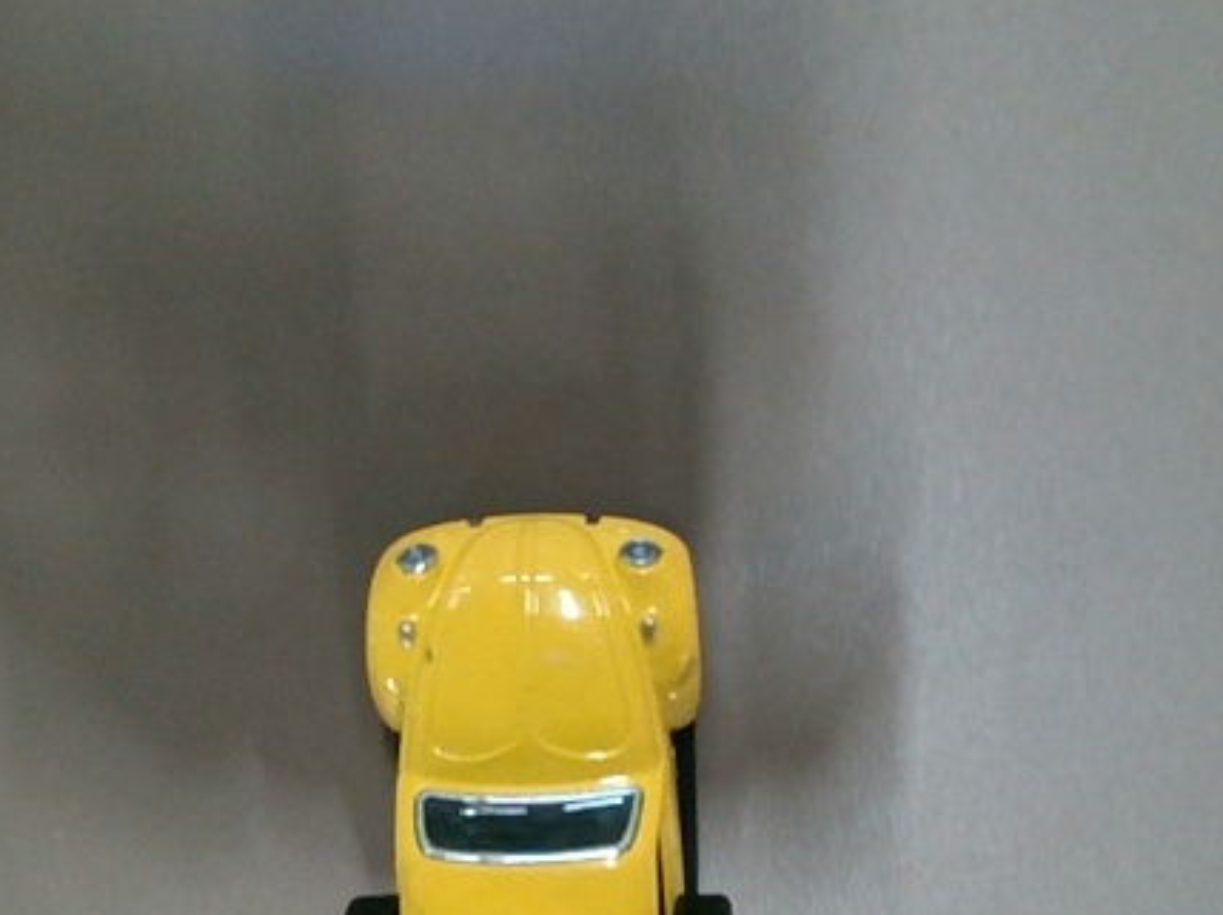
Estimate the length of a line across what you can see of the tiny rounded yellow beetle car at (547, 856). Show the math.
Actual size ~ 3.7 cm
Edges: (397, 867), (682, 847)
Size in the image = sqrt((682 - 397)**2 + (867 - 847)**2) = 286 px
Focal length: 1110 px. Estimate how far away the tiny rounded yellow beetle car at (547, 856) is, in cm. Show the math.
Depth = focal length * actual size / size in the image = 1110 * 3.7 / 286 = 14.4 cm
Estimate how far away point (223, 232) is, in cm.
16.1
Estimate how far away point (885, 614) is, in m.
0.165
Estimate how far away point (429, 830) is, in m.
0.141
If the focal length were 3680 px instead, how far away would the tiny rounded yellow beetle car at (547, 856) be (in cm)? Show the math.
Depth = focal length * actual size / size in the image = 3680 * 3.7 / 286 = 47.6 cm
